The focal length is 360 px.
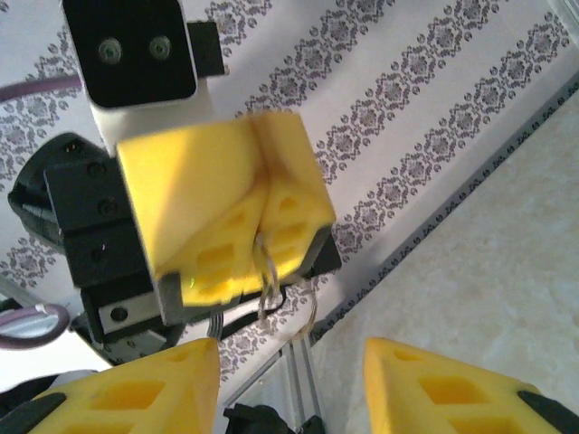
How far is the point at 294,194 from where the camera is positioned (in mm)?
77

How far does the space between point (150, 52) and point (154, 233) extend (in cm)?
9.2

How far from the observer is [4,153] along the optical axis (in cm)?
57.3

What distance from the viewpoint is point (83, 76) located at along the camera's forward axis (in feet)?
0.420

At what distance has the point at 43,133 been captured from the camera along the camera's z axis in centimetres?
57.1

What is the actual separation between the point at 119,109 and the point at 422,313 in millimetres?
472

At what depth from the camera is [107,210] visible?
129 millimetres

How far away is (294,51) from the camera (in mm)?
573

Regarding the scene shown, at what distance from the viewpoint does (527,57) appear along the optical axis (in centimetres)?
61.1

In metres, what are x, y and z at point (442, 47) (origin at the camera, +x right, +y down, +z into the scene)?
(0.258, -0.292, 0.594)

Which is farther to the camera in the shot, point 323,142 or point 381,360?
point 323,142

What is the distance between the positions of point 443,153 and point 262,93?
0.342m

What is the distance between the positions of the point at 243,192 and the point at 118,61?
99 mm

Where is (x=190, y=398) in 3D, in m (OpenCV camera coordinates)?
(-0.019, 0.034, 0.068)

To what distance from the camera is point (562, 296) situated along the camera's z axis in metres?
0.363

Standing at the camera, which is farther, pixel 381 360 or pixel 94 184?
pixel 94 184

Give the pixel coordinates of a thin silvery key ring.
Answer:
(268, 271)

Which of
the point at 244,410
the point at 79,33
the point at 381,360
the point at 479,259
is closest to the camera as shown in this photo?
the point at 381,360
